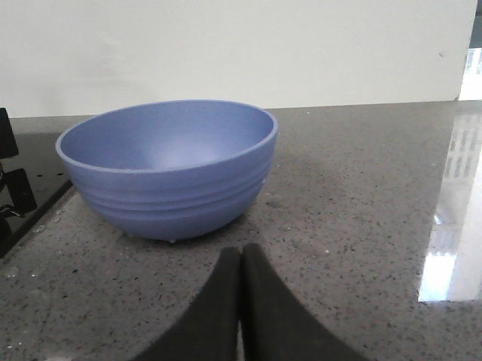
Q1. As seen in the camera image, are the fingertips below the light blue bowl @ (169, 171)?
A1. Yes.

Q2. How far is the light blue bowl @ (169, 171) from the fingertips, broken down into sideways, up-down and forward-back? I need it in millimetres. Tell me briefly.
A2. Head 38 mm left, 5 mm up and 81 mm forward.

